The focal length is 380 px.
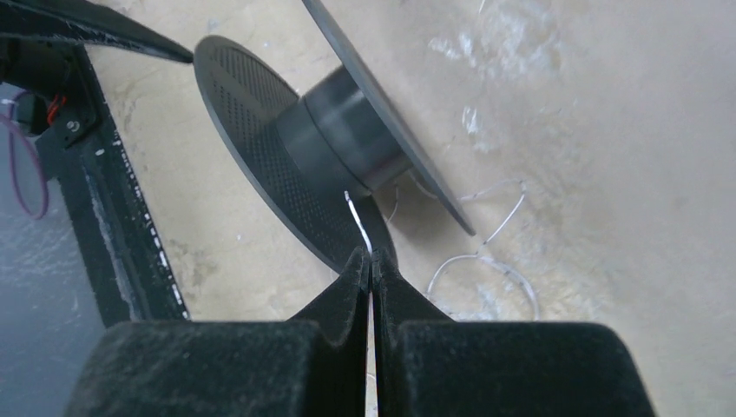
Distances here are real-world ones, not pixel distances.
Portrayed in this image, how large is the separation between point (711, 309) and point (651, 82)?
17.5 centimetres

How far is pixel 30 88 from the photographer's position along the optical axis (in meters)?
0.467

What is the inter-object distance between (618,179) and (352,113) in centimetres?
21.9

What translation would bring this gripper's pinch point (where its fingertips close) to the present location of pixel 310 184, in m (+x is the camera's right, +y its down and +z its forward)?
(-0.035, -0.032, 0.064)

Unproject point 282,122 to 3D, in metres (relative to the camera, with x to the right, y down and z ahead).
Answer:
(-0.055, -0.055, 0.225)

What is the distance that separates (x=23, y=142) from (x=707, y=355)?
79.4cm

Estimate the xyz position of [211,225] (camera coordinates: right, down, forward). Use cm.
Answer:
(-17.9, 1.2, 41.2)

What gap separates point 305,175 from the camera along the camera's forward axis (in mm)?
215

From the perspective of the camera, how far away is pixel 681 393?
0.875 ft

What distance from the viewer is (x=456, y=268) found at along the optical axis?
0.325m

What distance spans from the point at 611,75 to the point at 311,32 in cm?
28.5

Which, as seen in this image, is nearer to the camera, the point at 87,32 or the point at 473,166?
the point at 87,32

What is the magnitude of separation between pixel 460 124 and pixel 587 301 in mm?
177

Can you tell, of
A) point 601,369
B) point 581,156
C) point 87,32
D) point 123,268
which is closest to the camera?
point 601,369

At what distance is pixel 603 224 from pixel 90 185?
0.566 m

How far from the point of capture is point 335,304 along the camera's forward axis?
88mm

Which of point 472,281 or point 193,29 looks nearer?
point 472,281

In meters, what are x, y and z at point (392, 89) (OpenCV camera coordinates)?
(0.017, -0.119, 0.358)

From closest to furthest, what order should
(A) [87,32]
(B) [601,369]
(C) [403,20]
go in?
(B) [601,369] → (A) [87,32] → (C) [403,20]

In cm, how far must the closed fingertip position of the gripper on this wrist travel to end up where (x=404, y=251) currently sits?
19.3

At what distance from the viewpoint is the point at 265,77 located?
259mm

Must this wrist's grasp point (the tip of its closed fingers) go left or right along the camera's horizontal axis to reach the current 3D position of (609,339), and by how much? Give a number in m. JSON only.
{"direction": "right", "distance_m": 0.023}

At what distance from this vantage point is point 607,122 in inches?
11.73

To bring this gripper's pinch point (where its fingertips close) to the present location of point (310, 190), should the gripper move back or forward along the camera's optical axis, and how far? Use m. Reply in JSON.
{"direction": "forward", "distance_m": 0.060}

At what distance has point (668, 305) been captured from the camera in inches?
10.79

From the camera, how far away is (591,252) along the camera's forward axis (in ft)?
0.961

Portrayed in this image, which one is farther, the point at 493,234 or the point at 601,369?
the point at 493,234
